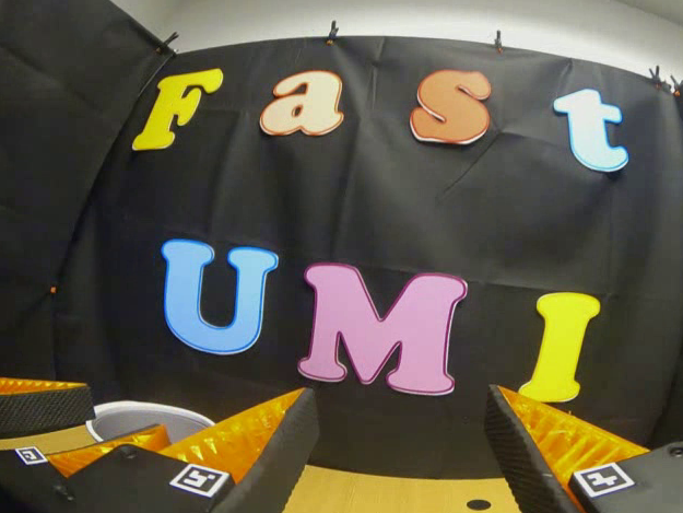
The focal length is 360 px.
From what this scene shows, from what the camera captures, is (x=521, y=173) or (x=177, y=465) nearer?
(x=177, y=465)

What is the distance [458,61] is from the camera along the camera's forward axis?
0.856 meters

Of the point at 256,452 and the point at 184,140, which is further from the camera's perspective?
the point at 184,140

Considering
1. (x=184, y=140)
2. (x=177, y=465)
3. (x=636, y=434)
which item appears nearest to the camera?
(x=177, y=465)

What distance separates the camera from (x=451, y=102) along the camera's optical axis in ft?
2.633

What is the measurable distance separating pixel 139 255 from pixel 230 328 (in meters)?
0.377

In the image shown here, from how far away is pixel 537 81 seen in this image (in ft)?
2.613

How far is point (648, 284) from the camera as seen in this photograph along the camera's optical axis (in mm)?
590

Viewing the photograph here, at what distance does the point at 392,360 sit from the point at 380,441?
24.3 centimetres

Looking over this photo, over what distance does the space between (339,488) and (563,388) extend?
0.591m

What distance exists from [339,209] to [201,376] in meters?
0.607

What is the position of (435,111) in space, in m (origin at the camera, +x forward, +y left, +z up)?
(0.804, -0.231, 0.426)

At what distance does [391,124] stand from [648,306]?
0.834m

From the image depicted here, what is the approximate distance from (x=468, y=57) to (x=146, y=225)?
1119 millimetres

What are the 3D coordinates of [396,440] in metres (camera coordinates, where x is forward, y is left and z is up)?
(0.710, -0.108, -0.491)

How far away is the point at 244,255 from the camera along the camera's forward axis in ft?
2.732

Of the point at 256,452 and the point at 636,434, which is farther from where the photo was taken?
the point at 636,434

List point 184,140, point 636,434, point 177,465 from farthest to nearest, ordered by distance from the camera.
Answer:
point 184,140, point 636,434, point 177,465

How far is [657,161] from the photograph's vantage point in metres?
0.646

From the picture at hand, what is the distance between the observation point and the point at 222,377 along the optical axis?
2.671 ft

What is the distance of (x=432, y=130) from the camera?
790 mm

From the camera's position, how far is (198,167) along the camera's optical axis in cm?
90.7

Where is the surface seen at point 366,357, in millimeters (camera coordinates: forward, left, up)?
(730, -49, -248)
